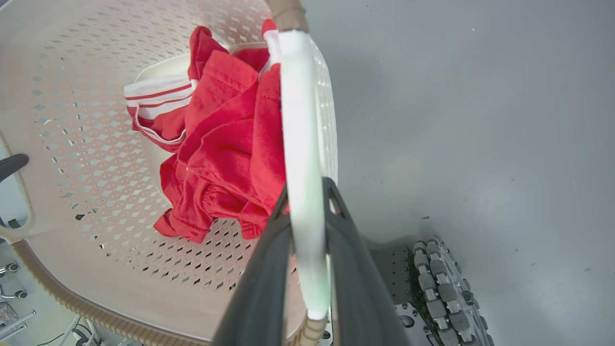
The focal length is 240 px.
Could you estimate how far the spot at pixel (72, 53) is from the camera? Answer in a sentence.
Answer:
The depth of the spot at pixel (72, 53) is 229 mm.
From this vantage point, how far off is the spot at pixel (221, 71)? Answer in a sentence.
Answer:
The photo places the spot at pixel (221, 71) at a depth of 179 mm.
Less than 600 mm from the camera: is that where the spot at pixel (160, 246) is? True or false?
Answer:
true
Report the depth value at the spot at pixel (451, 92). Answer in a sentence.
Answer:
The spot at pixel (451, 92) has a depth from the camera of 238 mm.
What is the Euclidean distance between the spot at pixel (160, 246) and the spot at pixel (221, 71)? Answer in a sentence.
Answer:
In the real scene, the spot at pixel (160, 246) and the spot at pixel (221, 71) are separated by 227 mm, point to point.
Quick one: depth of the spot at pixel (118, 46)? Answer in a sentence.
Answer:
In camera coordinates, the spot at pixel (118, 46) has a depth of 249 mm.
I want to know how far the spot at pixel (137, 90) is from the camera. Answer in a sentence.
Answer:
The spot at pixel (137, 90) is at a depth of 290 mm.
